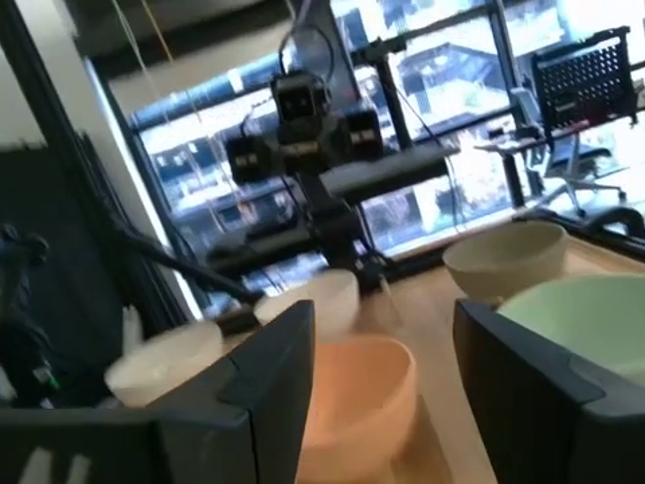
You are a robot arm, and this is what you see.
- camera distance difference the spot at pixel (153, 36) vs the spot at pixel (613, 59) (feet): 4.5
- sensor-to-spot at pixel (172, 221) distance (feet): 12.4
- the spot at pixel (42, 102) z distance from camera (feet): 2.2
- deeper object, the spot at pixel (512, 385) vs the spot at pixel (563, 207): spot at pixel (563, 207)
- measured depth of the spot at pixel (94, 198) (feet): 2.4
